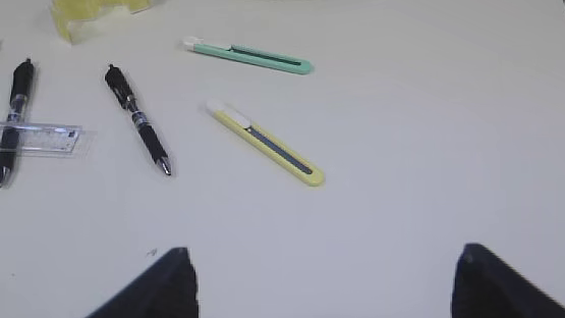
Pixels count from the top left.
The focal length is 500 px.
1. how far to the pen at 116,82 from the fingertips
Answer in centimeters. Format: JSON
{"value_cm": 39.4}
